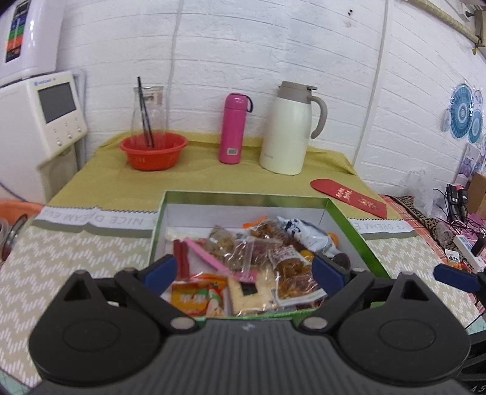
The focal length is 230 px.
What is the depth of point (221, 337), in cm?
5.4
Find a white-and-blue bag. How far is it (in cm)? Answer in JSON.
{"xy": [307, 234], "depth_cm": 31.1}
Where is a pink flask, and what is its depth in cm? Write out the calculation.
Location: (234, 129)
Endpoints: (228, 164), (241, 93)
Span in the image = sqrt((241 - 228)^2 + (164 - 93)^2) = 72 px
Real span: about 19.8 cm
Depth = focal length * real span / span in the image = 230 * 19.8 / 72 = 63.2 cm
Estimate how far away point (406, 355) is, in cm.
3.8
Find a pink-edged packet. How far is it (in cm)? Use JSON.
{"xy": [210, 258], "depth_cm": 27.7}
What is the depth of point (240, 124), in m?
0.58
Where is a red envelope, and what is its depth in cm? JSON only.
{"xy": [349, 197], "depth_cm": 55.7}
